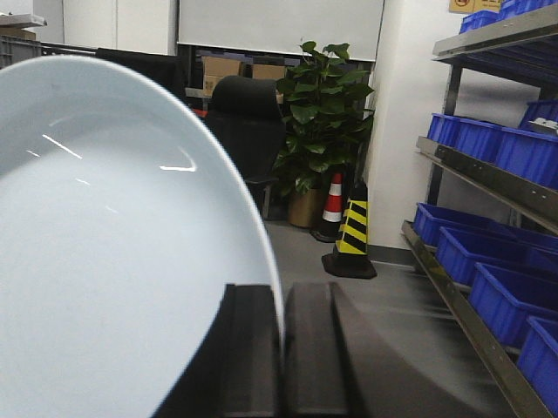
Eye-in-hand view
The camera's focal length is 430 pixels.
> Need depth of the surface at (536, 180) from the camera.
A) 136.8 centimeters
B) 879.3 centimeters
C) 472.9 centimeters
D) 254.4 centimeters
A
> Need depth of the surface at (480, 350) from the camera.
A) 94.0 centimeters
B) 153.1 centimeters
B
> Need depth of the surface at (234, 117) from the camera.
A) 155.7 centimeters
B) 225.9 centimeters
B
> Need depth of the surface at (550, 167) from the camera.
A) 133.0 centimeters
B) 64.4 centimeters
A
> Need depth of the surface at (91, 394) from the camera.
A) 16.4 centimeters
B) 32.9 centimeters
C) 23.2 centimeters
A
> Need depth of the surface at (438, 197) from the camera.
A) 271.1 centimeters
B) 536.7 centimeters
A
